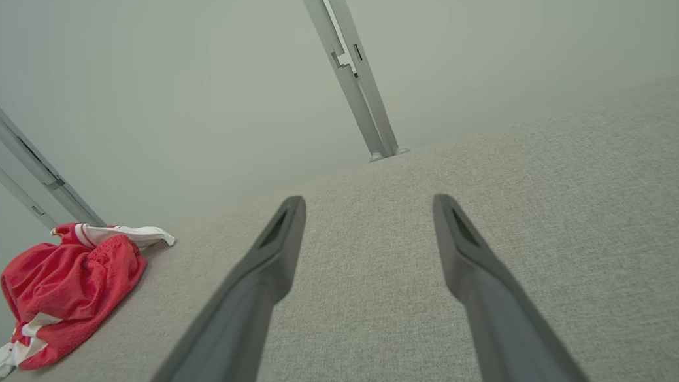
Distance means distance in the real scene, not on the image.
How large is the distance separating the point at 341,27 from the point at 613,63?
0.554 m

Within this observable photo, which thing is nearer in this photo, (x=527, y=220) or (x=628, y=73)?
(x=527, y=220)

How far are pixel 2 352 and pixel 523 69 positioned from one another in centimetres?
100.2

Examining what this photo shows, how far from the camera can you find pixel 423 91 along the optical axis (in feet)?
2.302

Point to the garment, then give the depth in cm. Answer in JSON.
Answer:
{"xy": [66, 285], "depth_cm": 41.2}

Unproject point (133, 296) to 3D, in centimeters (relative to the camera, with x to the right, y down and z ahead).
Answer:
(-27.3, 14.1, 44.7)

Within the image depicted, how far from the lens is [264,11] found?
0.680 metres

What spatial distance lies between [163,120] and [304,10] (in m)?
0.492

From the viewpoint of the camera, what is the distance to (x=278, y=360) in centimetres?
26.2

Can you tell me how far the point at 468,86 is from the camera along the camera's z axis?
0.676 meters

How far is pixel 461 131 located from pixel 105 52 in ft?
2.919

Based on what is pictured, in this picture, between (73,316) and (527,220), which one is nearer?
(527,220)

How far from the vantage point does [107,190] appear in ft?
3.528

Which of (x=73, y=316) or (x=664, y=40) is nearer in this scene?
(x=73, y=316)

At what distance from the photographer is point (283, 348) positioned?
26.8 centimetres

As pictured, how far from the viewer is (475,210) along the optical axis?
297 millimetres

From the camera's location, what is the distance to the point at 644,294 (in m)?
0.183

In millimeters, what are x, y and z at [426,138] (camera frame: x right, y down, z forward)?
(210, -126, 760)
